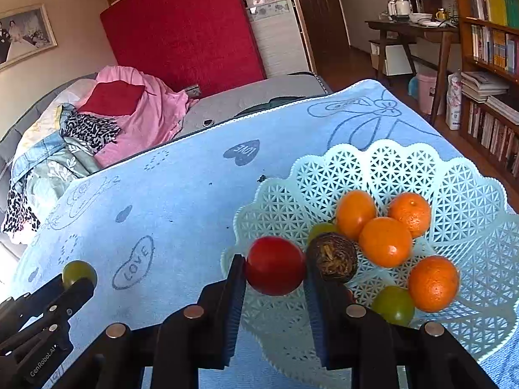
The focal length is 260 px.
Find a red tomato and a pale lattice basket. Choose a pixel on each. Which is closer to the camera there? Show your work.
Red tomato: at (276, 265), depth ≈ 11.0 cm
Pale lattice basket: at (473, 230), depth ≈ 16.0 cm
Depths: 11.0 < 16.0
Answer: red tomato
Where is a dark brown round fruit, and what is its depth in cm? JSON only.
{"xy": [332, 252], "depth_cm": 17.2}
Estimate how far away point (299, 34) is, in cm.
283.0
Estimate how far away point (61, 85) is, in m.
1.675
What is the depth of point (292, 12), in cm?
265.0
